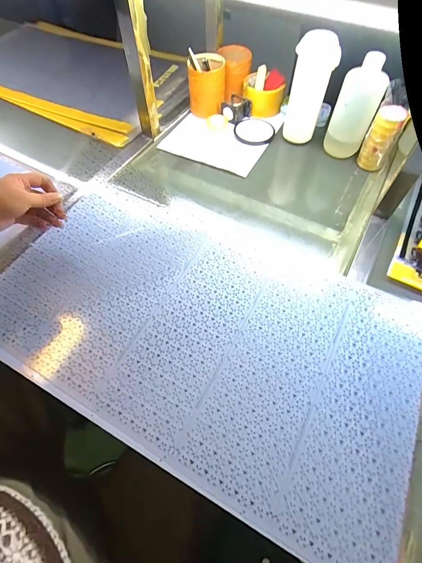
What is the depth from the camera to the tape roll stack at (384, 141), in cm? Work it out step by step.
Edge pixels: (399, 105), (362, 169)
Physical size across the line of sight ~ 14.2 cm
Apparent size = sqrt((399 - 362)**2 + (169 - 105)**2) = 74 px
Focal length ~ 290 px
Depth = focal length * physical size / apparent size = 290 * 14.2 / 74 = 55.6 cm
